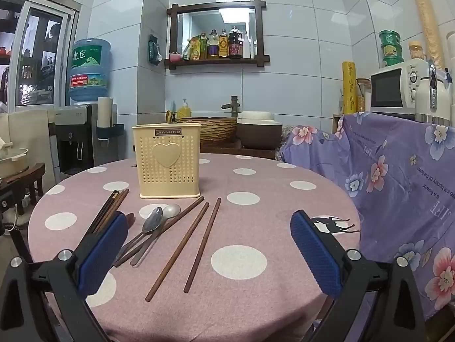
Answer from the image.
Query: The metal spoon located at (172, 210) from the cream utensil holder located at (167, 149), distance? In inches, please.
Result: 4.9 in.
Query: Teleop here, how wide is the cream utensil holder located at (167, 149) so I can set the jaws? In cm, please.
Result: 12.9 cm.
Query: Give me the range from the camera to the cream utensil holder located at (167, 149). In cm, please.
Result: 40.1 cm.
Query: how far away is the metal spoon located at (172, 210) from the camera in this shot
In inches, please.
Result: 13.6 in.
